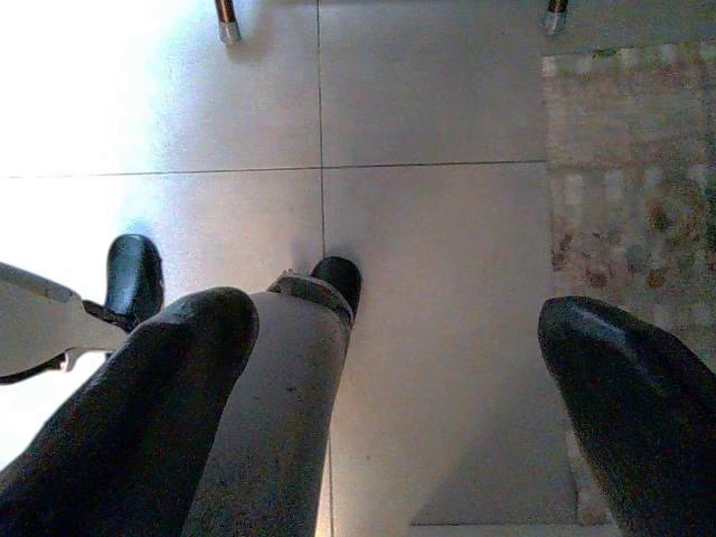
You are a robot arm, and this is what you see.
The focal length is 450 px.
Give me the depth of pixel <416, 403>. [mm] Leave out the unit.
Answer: 614
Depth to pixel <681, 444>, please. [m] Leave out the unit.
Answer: 0.061
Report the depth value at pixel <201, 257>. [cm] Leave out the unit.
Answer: 60.9
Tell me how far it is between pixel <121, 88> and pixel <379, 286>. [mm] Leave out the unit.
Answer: 439
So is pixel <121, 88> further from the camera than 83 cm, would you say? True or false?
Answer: false
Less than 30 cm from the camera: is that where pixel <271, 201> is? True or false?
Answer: false
